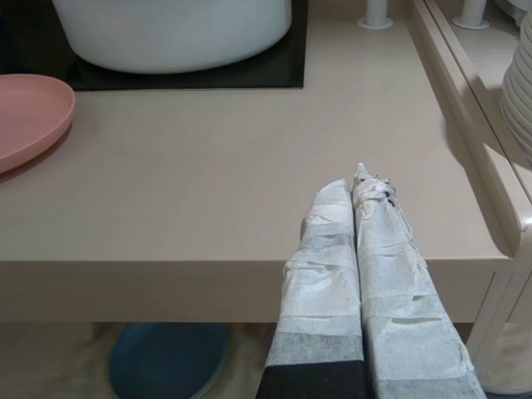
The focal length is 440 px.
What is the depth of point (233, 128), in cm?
43.5
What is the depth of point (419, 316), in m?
0.084
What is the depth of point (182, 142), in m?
0.418
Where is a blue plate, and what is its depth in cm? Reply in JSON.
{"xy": [166, 365], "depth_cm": 66.3}
